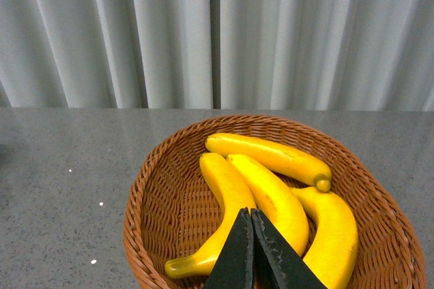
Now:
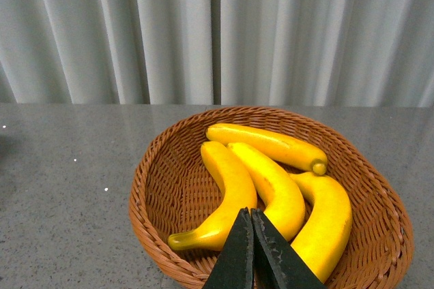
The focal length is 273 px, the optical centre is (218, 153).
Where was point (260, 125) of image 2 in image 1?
[261, 134]
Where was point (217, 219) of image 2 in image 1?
[216, 243]
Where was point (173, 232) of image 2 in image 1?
[171, 254]
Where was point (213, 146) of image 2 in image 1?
[212, 159]
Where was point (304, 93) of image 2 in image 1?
[305, 96]
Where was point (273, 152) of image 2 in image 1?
[274, 164]
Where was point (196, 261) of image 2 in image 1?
[195, 287]
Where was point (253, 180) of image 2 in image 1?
[254, 197]
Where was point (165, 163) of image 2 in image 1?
[162, 177]
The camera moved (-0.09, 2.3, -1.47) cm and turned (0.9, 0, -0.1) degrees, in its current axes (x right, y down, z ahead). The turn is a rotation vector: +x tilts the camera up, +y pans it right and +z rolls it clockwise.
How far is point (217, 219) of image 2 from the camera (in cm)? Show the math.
Match in image 1: (216, 243)
Lens distortion: small
Without the rotation = (216, 243) rotated by (-0.9, 0, 0.1) degrees = (216, 248)
Parallax in y = 248 - 219 = 29 px
Pixels from centre = 248 - 153 = 95 px
Depth = (focal length × move down - pixels from centre × move ahead) / parallax = (273 × 2.3 - 95 × (-1.47)) / 29 = (627.9 - (-139.65)) / 29 = 767.55 / 29 = 26.5 cm
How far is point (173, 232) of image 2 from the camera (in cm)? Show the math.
Match in image 1: (171, 254)
Lens distortion: small
Without the rotation = (171, 254) rotated by (-0.9, 0, 0.1) degrees = (171, 259)
Parallax in y = 259 - 232 = 27 px
Pixels from centre = 259 - 153 = 106 px
Depth = (focal length × move down - pixels from centre × move ahead) / parallax = (273 × 2.3 - 106 × (-1.47)) / 27 = (627.9 - (-155.82)) / 27 = 783.72 / 27 = 29.0 cm
